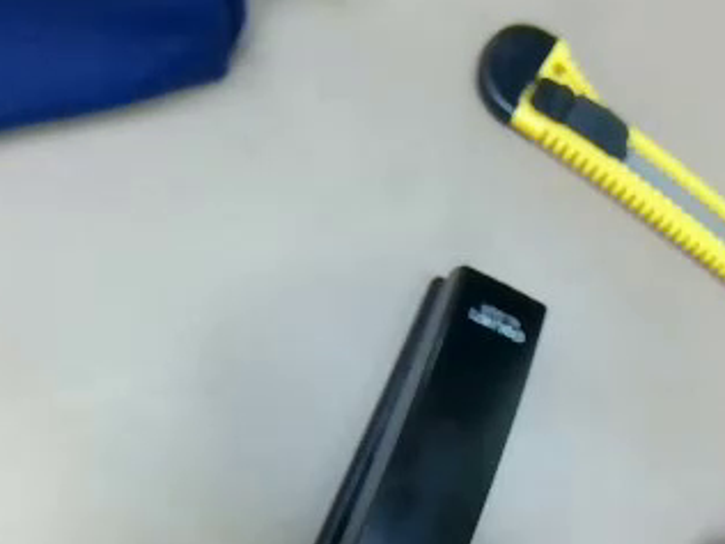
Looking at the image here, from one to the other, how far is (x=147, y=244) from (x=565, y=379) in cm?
13.7

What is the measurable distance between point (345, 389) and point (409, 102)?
0.315 ft

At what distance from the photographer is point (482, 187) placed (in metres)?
0.27

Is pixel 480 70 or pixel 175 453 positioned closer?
pixel 175 453

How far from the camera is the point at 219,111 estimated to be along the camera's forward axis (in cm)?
25.9

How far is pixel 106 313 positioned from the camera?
0.24m

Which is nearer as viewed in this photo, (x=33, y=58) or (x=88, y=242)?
(x=33, y=58)

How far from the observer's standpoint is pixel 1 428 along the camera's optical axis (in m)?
0.23

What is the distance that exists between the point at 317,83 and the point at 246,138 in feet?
0.10

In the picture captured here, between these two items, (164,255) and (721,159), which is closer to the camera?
(164,255)

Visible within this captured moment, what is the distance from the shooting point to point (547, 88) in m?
0.27

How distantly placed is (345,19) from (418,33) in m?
0.03

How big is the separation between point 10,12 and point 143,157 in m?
0.06

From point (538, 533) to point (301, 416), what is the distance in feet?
0.27

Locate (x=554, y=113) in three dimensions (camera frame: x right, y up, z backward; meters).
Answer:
(0.062, 0.052, -0.265)

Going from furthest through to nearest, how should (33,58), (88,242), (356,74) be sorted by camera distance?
(356,74), (88,242), (33,58)

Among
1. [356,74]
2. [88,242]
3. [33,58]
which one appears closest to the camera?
[33,58]

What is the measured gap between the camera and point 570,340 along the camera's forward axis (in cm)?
26.3

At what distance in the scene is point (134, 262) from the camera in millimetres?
244

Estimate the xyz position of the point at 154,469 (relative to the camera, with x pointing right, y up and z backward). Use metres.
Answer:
(-0.060, -0.057, -0.232)

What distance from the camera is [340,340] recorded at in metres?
0.25

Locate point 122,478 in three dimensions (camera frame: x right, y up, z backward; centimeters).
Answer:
(-7.0, -5.9, -23.0)

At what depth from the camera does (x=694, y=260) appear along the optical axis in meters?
0.28
